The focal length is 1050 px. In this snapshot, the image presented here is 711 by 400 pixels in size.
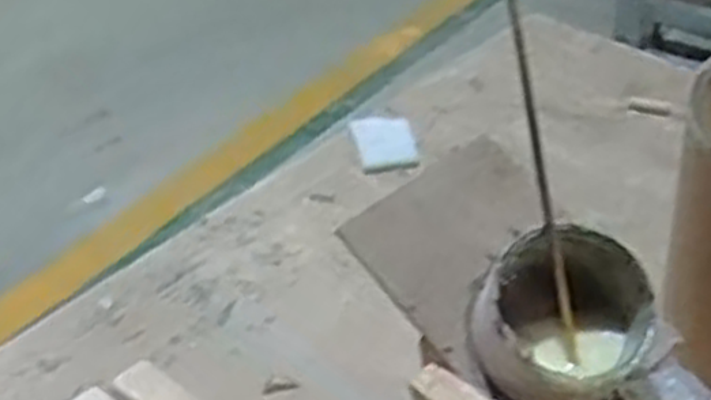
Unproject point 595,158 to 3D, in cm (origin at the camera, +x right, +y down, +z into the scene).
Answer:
(21.4, -3.8, 92.5)

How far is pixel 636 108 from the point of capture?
98.6 centimetres

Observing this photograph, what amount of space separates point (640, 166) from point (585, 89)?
0.134 metres

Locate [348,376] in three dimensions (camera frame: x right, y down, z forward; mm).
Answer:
(-5, 125, 749)

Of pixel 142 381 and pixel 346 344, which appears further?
pixel 346 344

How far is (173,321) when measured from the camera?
78.3 centimetres

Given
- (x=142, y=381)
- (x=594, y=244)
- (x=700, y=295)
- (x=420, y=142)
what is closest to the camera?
(x=594, y=244)

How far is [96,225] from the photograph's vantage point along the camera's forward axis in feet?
8.050

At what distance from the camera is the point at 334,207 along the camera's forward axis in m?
0.891

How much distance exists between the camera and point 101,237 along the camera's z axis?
2437 mm

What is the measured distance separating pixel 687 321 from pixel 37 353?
453mm

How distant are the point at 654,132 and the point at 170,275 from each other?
0.448 metres

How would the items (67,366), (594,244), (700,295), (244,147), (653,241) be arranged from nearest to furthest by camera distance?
(594,244) < (700,295) < (67,366) < (653,241) < (244,147)

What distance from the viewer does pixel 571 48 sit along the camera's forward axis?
1.069 m

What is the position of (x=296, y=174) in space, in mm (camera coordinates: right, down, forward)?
(-50, -21, 926)

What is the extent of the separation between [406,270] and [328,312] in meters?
0.247

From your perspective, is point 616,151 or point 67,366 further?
point 616,151

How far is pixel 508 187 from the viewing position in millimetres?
578

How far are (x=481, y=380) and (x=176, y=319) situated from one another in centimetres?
32.5

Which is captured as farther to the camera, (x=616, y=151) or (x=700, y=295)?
(x=616, y=151)

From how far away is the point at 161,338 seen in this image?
2.535 feet

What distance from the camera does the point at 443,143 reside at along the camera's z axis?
97.7 centimetres

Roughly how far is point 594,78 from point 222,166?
4.878ft
